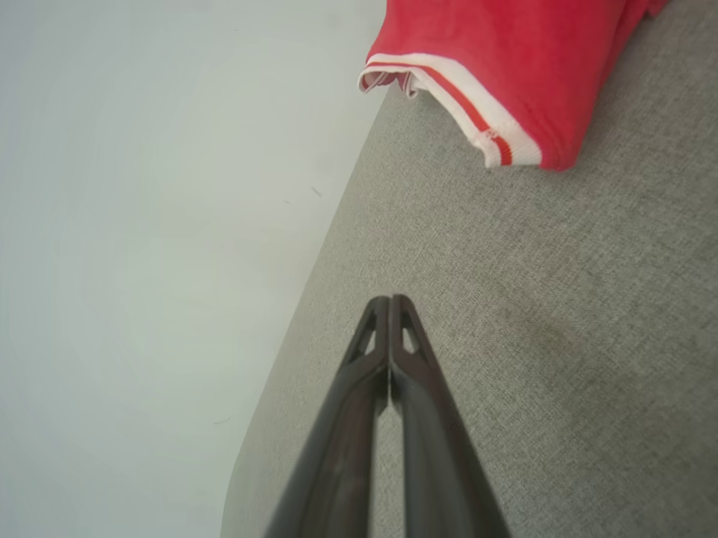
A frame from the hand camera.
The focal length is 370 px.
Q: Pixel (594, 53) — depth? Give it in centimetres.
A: 13.7cm.
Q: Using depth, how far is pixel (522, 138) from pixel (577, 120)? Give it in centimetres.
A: 2.3cm.
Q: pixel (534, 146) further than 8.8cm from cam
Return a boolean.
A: True
